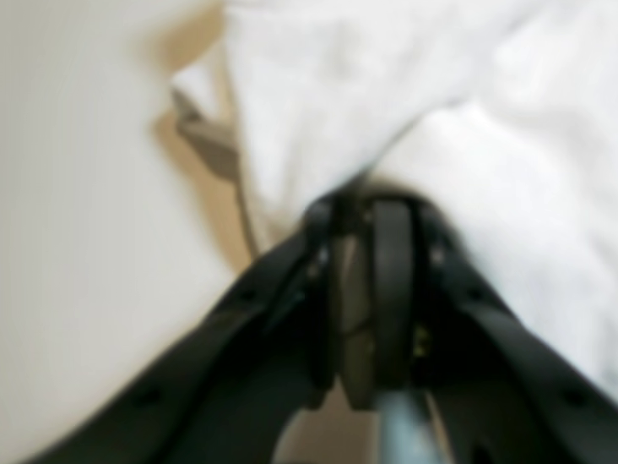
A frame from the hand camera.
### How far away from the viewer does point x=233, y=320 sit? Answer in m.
0.080 meters

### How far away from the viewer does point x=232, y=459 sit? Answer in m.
0.073 meters

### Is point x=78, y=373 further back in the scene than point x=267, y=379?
yep

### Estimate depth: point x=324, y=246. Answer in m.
0.102 meters

